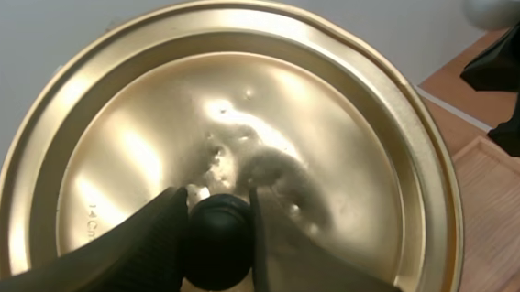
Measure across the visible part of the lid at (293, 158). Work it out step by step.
Physical size ≈ 16.2 cm
Opposite edges: (21, 127), (455, 177)
Size in pixels = √((455 − 21)² + (177 − 127)²) = 437 px
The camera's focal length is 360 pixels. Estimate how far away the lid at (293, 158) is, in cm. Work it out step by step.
Depth = focal length × physical size ÷ size in pixels = 360 × 16.2 ÷ 437 = 13.3 cm
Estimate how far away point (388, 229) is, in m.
0.135
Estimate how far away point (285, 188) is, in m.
0.139
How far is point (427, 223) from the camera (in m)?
0.128
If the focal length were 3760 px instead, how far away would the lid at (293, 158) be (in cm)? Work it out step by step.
Depth = focal length × physical size ÷ size in pixels = 3760 × 16.2 ÷ 437 = 139.4 cm
